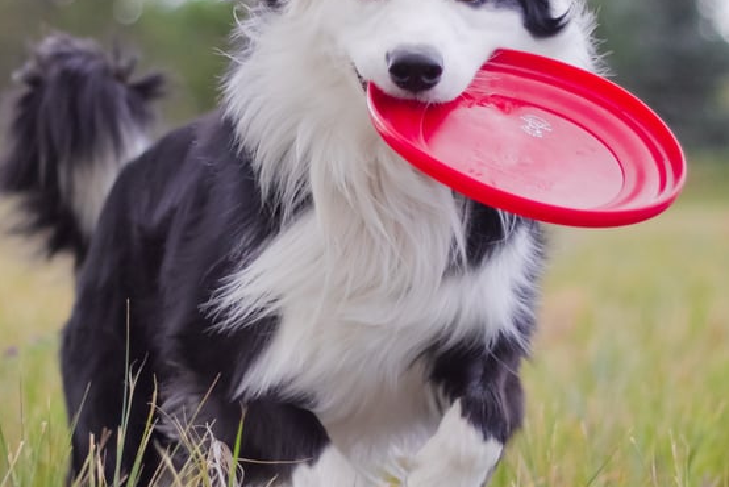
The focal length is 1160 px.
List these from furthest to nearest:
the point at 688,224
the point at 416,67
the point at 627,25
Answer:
the point at 627,25 > the point at 688,224 > the point at 416,67

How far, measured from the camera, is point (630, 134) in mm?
2682

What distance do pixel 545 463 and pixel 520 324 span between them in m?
0.56

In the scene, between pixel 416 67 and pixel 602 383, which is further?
pixel 602 383

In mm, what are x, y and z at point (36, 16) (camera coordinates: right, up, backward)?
(-6191, 4281, -21783)

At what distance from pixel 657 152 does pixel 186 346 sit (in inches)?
45.5

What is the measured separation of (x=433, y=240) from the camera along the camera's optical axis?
2.52 m

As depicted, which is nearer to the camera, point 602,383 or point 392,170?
point 392,170

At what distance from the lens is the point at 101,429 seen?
291cm

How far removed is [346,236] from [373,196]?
12cm

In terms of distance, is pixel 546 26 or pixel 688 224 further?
pixel 688 224

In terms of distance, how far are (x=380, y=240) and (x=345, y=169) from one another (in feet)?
0.57

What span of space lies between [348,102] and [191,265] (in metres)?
0.51

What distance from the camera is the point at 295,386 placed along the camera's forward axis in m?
2.45

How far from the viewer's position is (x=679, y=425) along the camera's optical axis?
11.4ft

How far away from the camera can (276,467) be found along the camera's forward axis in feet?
7.94

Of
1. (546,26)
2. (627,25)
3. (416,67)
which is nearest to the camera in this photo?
(416,67)

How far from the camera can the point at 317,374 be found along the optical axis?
96.0 inches

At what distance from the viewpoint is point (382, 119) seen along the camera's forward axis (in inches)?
91.2

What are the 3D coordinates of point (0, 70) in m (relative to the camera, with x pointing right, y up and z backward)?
(-6.89, 3.28, -21.91)

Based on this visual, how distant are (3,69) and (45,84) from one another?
19.7m

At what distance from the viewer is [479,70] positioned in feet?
8.33

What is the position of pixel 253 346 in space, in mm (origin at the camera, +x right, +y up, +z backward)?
(-237, -219, -2494)
